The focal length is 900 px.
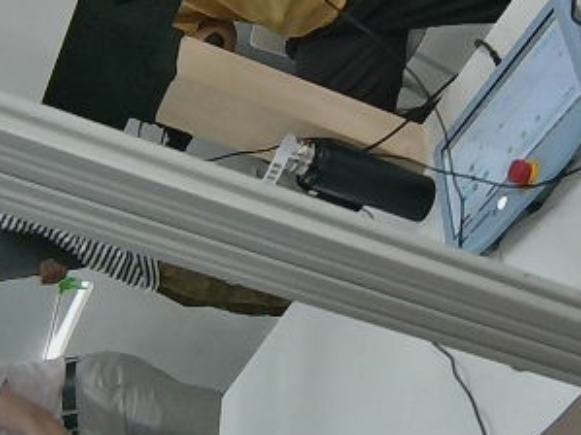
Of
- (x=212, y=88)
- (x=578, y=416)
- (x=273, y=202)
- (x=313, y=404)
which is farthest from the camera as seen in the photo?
(x=313, y=404)

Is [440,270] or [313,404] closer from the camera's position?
[440,270]

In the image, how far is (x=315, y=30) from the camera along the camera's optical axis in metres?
1.66

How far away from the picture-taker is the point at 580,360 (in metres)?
0.60

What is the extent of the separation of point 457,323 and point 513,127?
54.8 centimetres

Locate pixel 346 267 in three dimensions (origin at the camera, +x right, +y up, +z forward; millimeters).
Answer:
(34, -30, 541)

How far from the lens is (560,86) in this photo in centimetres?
99.8

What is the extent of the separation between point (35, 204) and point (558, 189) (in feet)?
2.14

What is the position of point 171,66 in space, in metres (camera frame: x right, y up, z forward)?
(-0.160, 0.205, 1.220)

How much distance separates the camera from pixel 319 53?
65.87 inches

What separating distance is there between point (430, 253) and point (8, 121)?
25.7cm

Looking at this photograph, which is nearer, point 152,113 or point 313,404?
point 152,113

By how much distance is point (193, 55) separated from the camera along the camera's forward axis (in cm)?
125.0

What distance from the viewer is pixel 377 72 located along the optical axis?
1.65 meters

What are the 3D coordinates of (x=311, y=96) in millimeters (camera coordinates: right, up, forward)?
(32, 178, 1312)

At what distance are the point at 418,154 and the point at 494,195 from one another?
269mm

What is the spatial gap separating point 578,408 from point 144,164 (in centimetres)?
40.1

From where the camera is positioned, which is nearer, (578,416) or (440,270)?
(440,270)

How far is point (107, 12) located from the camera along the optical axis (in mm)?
1151

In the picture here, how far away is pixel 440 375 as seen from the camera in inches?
43.81

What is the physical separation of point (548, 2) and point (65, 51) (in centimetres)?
62.6

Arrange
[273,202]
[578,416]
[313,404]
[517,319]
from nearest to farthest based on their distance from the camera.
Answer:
[273,202], [517,319], [578,416], [313,404]

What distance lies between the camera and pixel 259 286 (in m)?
0.55
